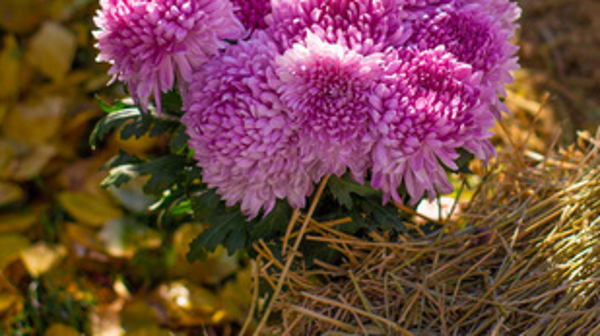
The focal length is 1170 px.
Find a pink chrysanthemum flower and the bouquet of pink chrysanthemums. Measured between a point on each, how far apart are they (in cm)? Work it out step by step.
Pink chrysanthemum flower: pixel (247, 131), depth ≈ 64.6 cm
Bouquet of pink chrysanthemums: pixel (315, 47), depth ≈ 64.3 cm
Gap in the image plane ≈ 5.9 cm
Depth gap = 64.6 - 64.3 = 0.3 cm
Distance = √(gap in the image plane² + depth gap²) = √(5.9² + 0.3²) = 5.9 cm
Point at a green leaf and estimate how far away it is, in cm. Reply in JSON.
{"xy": [220, 235], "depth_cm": 71.3}
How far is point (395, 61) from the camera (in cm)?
65.6
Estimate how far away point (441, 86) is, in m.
0.655
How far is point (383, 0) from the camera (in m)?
0.678
